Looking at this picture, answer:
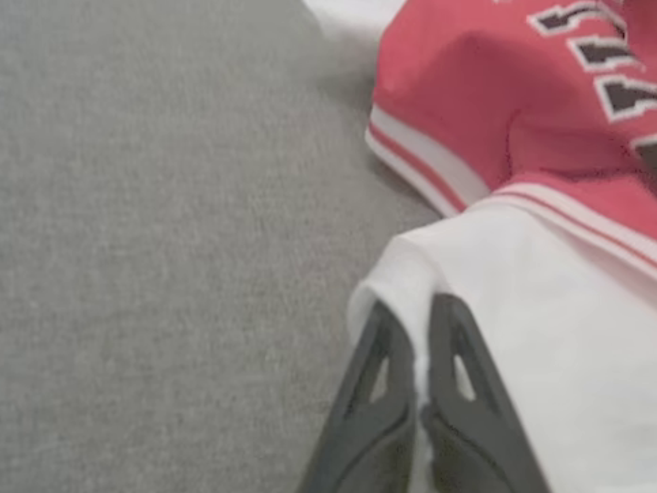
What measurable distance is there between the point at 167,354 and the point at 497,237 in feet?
0.26

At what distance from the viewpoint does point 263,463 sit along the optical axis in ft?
0.46

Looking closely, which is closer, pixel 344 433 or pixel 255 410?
pixel 344 433

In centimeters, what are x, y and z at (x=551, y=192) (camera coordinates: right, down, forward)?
(5.9, -1.4, 17.1)

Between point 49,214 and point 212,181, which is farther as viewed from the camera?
point 212,181

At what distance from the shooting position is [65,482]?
0.13 m

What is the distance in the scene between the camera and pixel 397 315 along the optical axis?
9.6cm

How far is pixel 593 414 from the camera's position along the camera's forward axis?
12.8 centimetres

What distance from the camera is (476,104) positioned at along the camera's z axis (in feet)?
0.63

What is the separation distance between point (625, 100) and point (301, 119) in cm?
10.7

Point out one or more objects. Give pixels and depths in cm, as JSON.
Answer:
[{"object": "sleeve", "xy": [634, 377], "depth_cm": 13.3}]

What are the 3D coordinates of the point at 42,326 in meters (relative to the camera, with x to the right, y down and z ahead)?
(-0.061, 0.017, 0.151)

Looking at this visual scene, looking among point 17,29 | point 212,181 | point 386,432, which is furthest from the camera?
point 17,29

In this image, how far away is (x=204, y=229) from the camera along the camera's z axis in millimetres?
182

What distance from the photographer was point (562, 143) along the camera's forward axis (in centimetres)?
18.3

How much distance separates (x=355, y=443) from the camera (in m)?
0.07

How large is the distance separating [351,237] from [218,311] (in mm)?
48

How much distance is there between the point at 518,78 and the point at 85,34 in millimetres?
149
